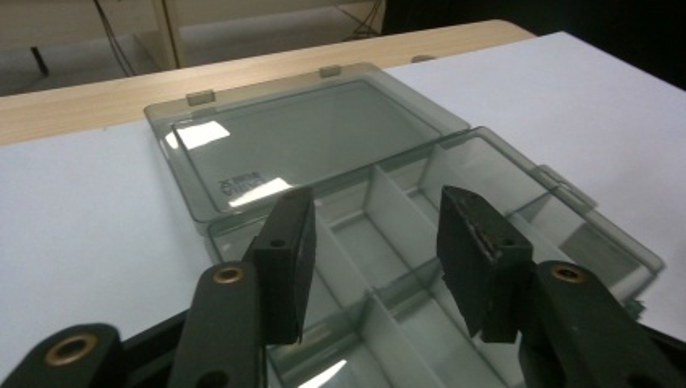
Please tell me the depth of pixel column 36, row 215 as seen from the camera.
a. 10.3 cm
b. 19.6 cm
b
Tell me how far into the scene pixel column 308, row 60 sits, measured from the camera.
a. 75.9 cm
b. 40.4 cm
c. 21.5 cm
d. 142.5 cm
b
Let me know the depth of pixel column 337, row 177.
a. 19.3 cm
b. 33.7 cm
a
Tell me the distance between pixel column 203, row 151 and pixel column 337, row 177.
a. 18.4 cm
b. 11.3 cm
b
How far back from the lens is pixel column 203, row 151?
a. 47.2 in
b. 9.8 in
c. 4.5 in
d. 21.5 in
b
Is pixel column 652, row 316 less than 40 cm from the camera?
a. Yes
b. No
a
